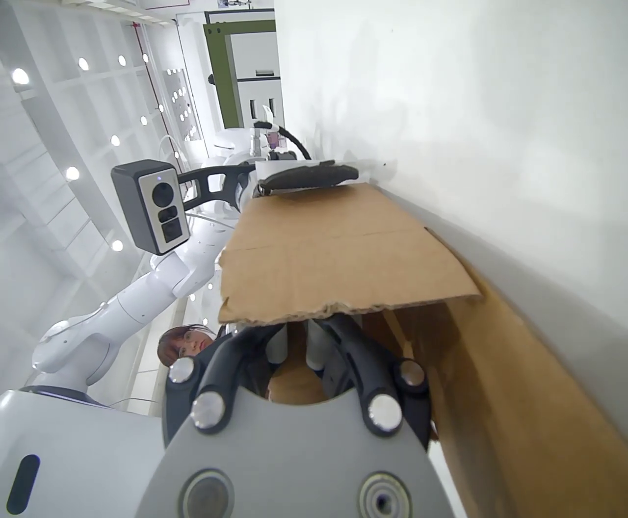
Query: Which sits closer to the camera, pixel 105,147 or pixel 400,278, in this frame?
Result: Pixel 400,278.
Query: Identify the one closer to the camera: pixel 462,148 or pixel 94,15.
Result: Pixel 462,148.
Query: Pixel 394,259 — depth?
Result: 72 mm.
Query: So how far away from us is pixel 486,229 in this picture?
Result: 72 mm.
Query: How far away from the viewer does pixel 224,445 sit?
Result: 49 mm.
Query: how far between pixel 224,445 and pixel 462,148
Result: 109 mm.
Query: Pixel 394,259 and pixel 486,229: distance?
Result: 32 mm.
Query: Using depth, how far is pixel 105,147 from pixel 400,278?
Result: 6276 mm.
